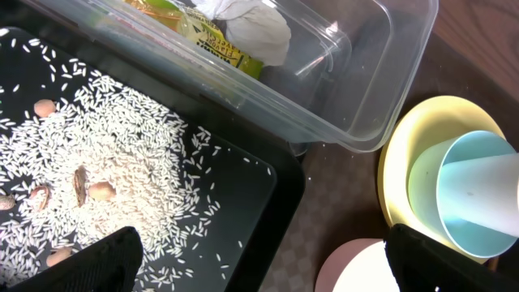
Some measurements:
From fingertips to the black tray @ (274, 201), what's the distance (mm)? 145 mm
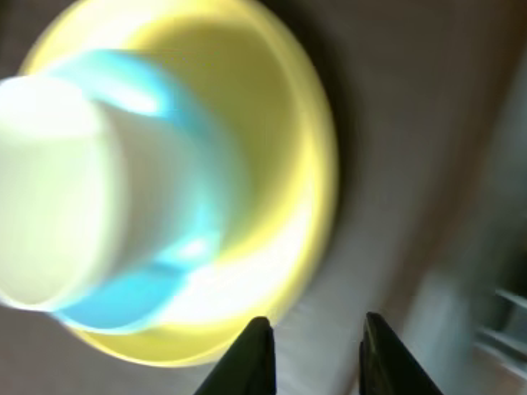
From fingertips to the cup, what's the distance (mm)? 95 mm
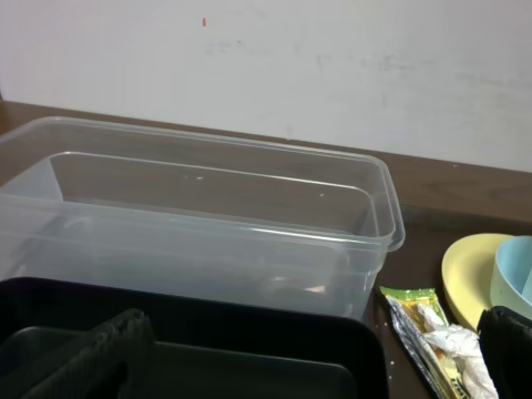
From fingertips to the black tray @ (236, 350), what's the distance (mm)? 193 mm
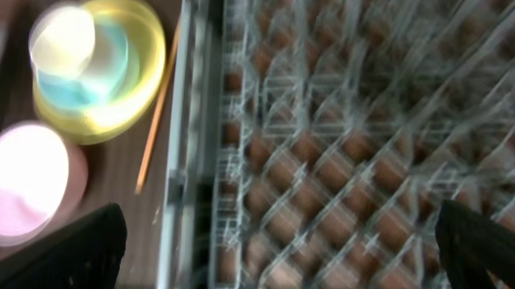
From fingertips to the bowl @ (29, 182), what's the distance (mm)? 430 mm
